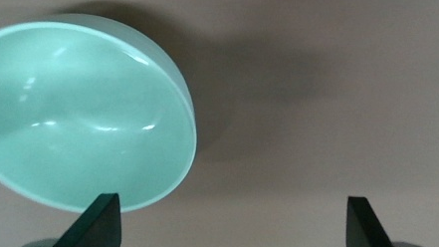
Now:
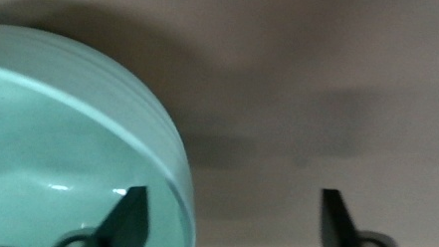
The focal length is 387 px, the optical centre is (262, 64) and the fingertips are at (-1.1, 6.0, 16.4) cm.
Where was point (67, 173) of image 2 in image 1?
[111, 119]
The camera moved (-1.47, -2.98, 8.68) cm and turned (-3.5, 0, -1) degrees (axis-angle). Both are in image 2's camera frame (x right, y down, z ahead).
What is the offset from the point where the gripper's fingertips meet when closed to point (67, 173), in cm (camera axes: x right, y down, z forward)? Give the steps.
In image 1: (111, 119)
Lens distortion: small
With the camera's turn undone = (111, 119) rotated by (3.5, 0, 1) degrees = (111, 92)
Disparity in y = 92 - 173 = -81 px
Pixels from centre = 92 - 64 = 28 px
Depth = (focal length * move down - pixels from centre * move ahead) / disparity = (387 * (-2.98) - 28 * 8.68) / (-81) = (-1153.26 - 243.04) / (-81) = -1396.3 / (-81) = 17.2 cm
Right of the camera = (x - centre x) * depth / focal length = (67 - 262) * 17.2 / 387 = -8.7 cm
Down from the camera = (y - centre y) * depth / focal length = (173 - 64) * 17.2 / 387 = 4.8 cm
Offset = (right, down, depth) - fingertips = (-8.7, 4.8, 17.2) - (-1.1, 6.0, 16.4) = (-7.6, -1.2, 0.8) cm
Between the fingers? no
